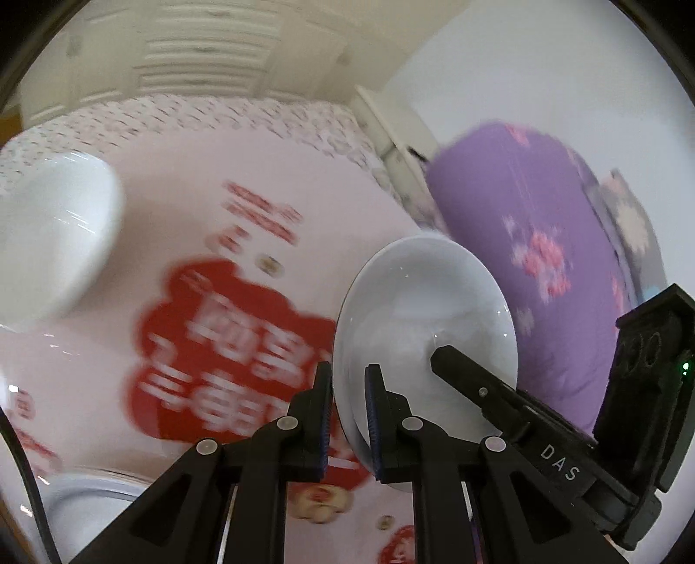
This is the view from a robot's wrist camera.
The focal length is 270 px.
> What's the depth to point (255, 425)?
~19.5 cm
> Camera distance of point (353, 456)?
~22.7 cm
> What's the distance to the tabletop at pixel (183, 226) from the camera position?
~23.1 cm
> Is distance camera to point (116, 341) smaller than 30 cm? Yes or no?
Yes
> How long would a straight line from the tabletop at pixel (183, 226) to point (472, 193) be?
~55.3 cm
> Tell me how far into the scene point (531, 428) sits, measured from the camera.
~11.5 cm
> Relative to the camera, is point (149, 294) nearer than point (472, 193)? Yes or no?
Yes
